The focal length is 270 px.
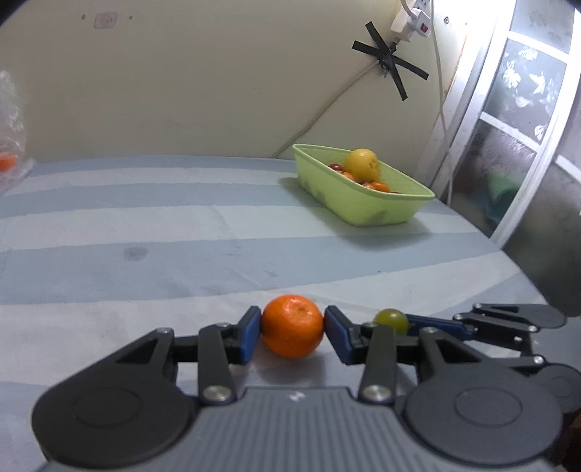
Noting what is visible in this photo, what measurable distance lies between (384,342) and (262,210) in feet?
0.737

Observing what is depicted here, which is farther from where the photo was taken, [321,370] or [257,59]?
[257,59]

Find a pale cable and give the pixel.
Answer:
[326, 107]

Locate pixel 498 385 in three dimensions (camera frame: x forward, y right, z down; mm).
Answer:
(50, 54, 37)

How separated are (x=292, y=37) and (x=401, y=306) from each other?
42.2cm

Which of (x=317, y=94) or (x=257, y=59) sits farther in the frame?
(x=317, y=94)

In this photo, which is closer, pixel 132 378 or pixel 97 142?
pixel 132 378

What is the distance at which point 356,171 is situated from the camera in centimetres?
39.3

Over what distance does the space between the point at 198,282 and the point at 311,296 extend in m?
0.085

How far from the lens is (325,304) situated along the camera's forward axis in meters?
0.202

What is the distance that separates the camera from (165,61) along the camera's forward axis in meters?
0.284

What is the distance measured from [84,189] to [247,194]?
20.1 centimetres

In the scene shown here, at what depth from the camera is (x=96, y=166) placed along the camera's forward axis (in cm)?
29.0

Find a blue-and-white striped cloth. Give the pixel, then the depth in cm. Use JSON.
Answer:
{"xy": [181, 225], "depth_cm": 23.1}

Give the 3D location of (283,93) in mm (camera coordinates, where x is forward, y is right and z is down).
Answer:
(405, -22, -264)

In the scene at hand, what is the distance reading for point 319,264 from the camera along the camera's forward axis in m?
0.239

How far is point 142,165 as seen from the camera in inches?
12.68

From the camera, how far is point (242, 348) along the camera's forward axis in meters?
0.101

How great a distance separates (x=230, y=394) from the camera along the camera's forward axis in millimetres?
60
